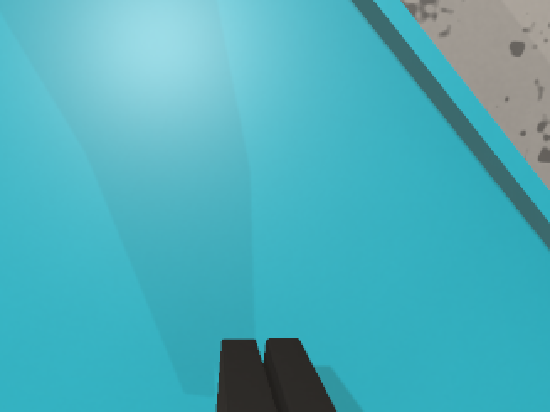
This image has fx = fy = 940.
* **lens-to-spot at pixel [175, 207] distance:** 116 mm
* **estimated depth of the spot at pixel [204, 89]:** 114 mm
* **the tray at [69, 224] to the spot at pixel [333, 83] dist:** 36 mm
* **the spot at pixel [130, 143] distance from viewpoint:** 114 mm
